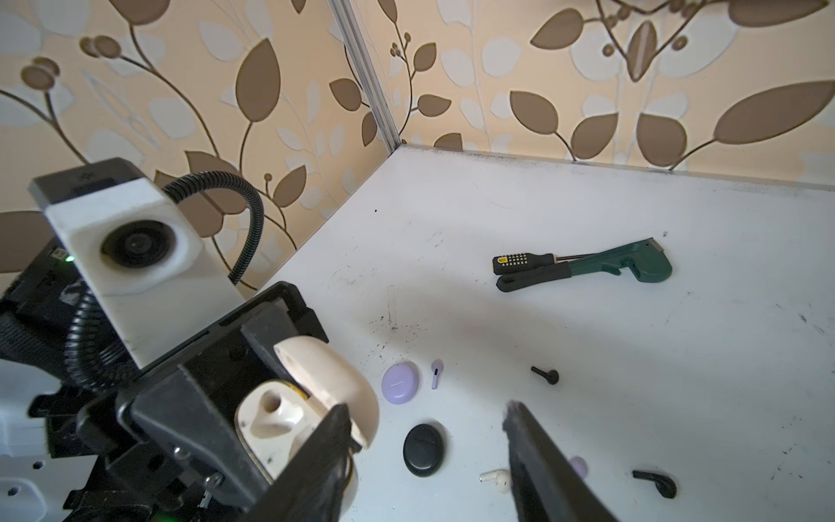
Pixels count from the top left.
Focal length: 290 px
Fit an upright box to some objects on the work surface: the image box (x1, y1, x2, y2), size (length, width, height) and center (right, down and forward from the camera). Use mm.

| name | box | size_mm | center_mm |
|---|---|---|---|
| green heat gun | [493, 238, 672, 292] | [221, 52, 27] | [225, 13, 416] |
| black screwdriver | [493, 253, 588, 275] | [133, 21, 29] | [184, 4, 440] |

